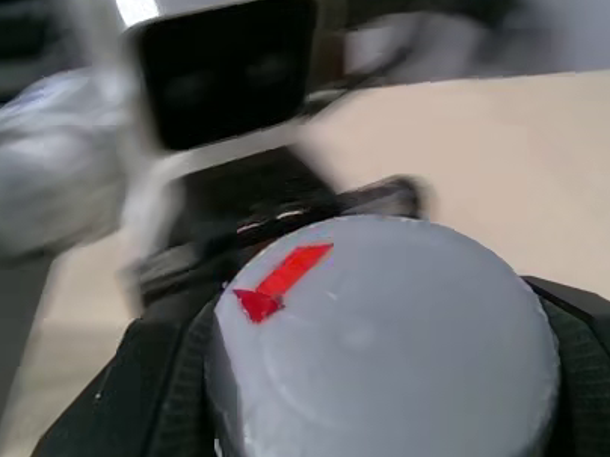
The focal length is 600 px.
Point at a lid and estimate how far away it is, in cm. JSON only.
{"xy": [381, 368], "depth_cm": 7.4}
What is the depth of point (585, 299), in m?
0.084
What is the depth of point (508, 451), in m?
0.068
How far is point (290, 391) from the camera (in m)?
0.072
